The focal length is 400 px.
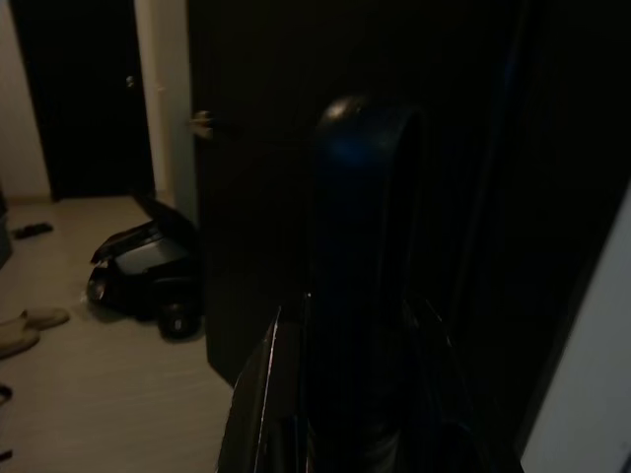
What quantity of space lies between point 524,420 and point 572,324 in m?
0.141

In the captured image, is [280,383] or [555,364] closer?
[280,383]

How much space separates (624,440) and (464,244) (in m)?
0.407

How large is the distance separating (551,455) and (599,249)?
0.318 m

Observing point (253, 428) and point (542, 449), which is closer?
point (253, 428)

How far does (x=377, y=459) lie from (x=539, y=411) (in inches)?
20.75

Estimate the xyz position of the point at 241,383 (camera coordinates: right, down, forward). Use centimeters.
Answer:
(-1.3, 2.8, 7.3)

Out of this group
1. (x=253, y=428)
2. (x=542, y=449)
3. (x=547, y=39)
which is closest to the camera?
(x=253, y=428)

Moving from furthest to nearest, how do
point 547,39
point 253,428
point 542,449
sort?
1. point 542,449
2. point 547,39
3. point 253,428

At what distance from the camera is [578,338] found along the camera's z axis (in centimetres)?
46.2

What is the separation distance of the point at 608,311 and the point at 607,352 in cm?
7.0

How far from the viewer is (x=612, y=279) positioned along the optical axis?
0.439 meters

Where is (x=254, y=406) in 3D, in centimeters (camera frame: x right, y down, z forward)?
(-1.0, 2.9, 6.6)

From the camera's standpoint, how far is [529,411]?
0.489 m

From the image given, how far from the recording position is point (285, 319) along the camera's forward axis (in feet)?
0.271

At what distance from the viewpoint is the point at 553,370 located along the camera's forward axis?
47.5cm

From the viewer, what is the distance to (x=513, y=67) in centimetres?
45.2

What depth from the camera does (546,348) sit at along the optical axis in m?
0.487

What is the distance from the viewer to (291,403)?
66 mm

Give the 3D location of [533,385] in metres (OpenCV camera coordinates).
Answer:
(0.286, 0.197, 0.509)

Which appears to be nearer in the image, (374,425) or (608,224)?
(374,425)

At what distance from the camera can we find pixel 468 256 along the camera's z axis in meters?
0.540
